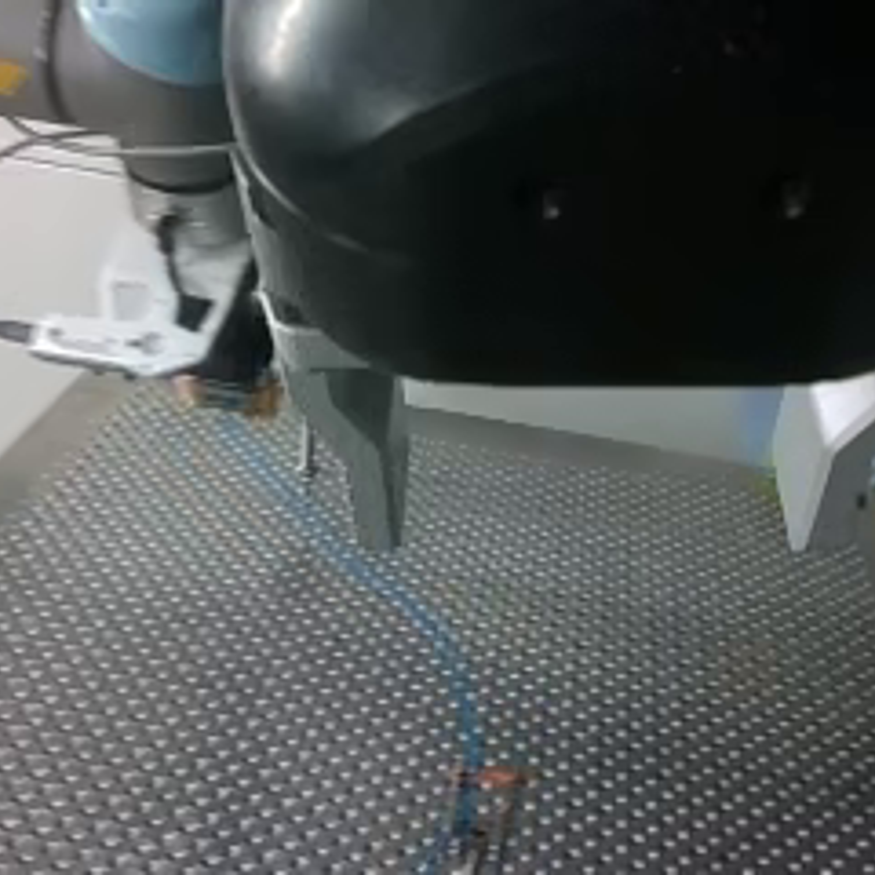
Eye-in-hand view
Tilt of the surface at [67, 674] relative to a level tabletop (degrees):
0
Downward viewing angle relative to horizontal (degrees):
31
